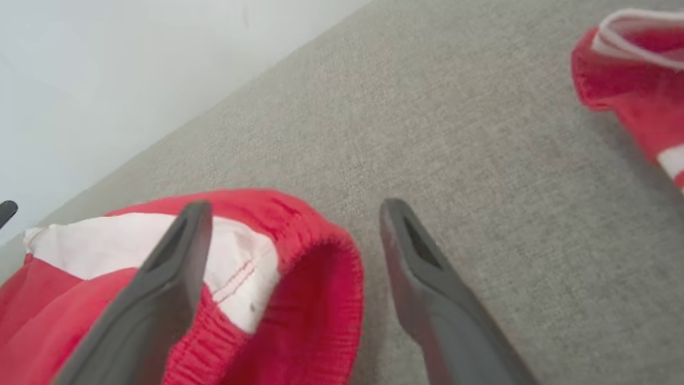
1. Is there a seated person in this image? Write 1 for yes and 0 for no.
0
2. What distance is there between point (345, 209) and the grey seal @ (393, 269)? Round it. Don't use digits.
Not in this picture
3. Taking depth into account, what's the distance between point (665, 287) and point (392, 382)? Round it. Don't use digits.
Seven centimetres
